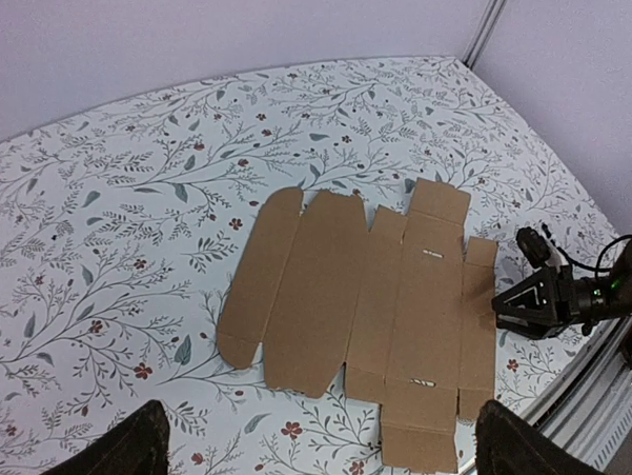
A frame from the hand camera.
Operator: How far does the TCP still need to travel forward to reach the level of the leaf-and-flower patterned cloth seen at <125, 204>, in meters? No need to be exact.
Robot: about 0.34 meters
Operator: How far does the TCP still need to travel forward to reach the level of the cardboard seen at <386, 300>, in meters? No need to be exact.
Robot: about 0.29 meters
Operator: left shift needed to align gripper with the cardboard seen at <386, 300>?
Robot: nope
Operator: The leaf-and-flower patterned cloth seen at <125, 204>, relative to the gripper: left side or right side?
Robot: left
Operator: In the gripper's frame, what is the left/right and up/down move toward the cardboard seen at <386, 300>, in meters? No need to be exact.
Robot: 0.08 meters right / 0.15 meters down
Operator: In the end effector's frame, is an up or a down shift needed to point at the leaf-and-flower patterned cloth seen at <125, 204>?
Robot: down
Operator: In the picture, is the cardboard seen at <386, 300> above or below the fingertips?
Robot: above
